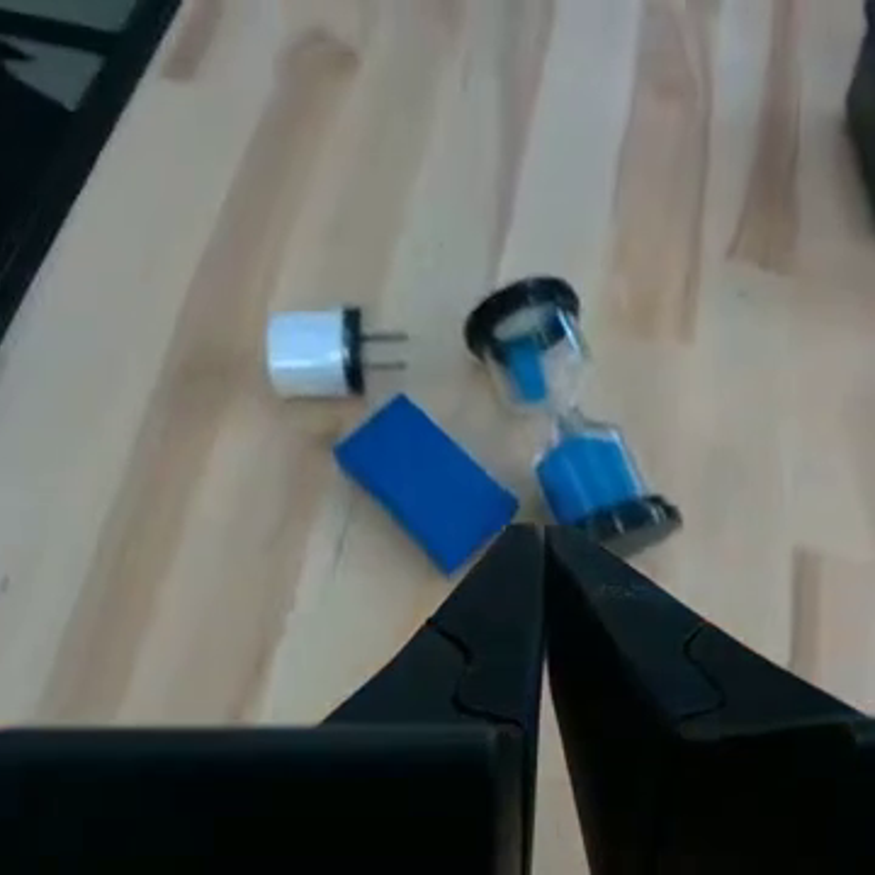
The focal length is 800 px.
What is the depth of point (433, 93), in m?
0.385
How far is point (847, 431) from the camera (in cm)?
32.3
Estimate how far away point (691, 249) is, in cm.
35.7
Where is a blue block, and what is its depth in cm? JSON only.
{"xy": [450, 506], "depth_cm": 28.0}
